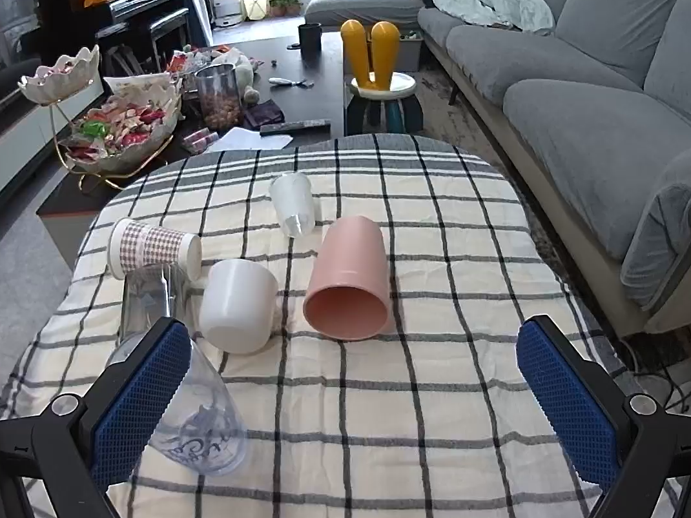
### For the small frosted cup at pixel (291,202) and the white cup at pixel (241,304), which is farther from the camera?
The small frosted cup

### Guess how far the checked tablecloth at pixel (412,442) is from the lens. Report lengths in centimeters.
26.6 centimeters

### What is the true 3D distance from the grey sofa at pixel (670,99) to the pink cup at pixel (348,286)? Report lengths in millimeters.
1338 millimeters

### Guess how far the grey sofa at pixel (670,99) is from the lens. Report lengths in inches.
38.9 inches

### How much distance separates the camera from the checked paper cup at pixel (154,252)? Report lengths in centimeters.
37.4 centimeters

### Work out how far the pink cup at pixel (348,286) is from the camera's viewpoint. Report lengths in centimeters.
30.9 centimeters

